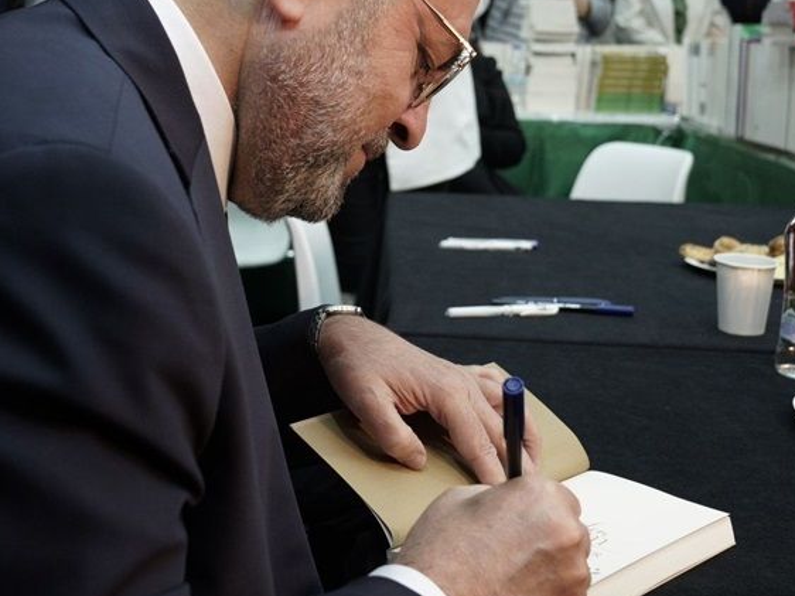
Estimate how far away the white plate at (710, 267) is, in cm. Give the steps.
Edges: (680, 263), (785, 267)
Real size: about 18.1 cm
Apparent size = sqrt((785 - 680)^2 + (267 - 263)^2) = 105 px
Focal length: about 1220 px
Distance = focal length * real size / apparent size = 1220 * 18.1 / 105 = 210.3 cm
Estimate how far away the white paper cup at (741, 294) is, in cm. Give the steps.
Edges: (745, 252), (745, 337)
Real size: about 11.7 cm
Apparent size = 337 - 252 = 85 px
Distance = focal length * real size / apparent size = 1220 * 11.7 / 85 = 167.9 cm
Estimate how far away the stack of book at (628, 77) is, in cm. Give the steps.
Edges: (589, 81), (667, 81)
Real size: about 30.3 cm
Apparent size = 667 - 589 = 78 px
Distance = focal length * real size / apparent size = 1220 * 30.3 / 78 = 473.9 cm
